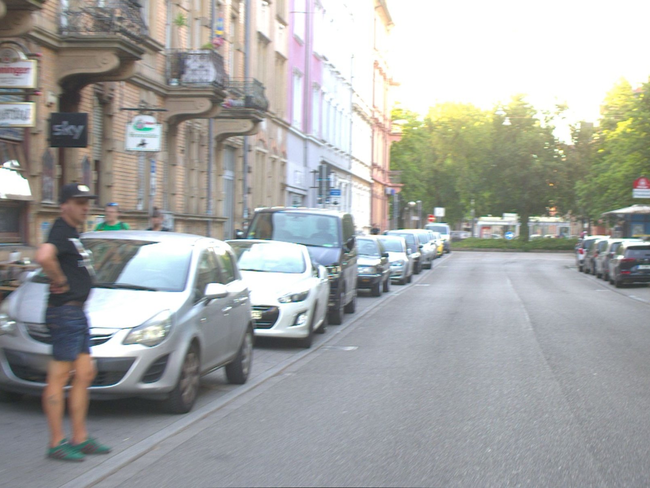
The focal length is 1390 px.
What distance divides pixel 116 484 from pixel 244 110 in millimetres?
28484

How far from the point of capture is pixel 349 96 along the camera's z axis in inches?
2567

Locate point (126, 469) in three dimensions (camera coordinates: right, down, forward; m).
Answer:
(-1.28, 1.44, 8.97)

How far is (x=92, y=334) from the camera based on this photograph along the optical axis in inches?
351

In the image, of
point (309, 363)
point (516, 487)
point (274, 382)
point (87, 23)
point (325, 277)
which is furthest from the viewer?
point (87, 23)

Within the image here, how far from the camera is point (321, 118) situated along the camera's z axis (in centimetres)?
5497

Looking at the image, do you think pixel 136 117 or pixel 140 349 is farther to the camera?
pixel 136 117

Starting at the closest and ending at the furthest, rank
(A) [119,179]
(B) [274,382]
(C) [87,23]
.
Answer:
(B) [274,382] < (C) [87,23] < (A) [119,179]

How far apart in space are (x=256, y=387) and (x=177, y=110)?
1787 cm

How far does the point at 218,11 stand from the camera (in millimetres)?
35703

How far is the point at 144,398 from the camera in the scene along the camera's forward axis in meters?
10.9

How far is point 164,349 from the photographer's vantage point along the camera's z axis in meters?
11.0

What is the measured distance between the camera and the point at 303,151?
5081cm

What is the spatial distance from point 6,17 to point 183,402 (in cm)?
817

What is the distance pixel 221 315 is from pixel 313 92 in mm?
41872

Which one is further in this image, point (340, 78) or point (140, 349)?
point (340, 78)

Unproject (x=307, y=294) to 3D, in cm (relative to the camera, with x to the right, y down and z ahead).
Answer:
(-23, 66, 1848)

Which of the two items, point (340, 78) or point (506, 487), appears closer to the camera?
point (506, 487)

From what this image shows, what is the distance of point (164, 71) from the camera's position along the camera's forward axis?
29.6 metres

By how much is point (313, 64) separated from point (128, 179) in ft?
88.4

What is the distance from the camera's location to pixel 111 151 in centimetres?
2657

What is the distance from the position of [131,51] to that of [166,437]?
13688 mm

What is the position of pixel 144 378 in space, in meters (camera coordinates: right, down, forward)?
(-1.41, 1.04, 10.89)
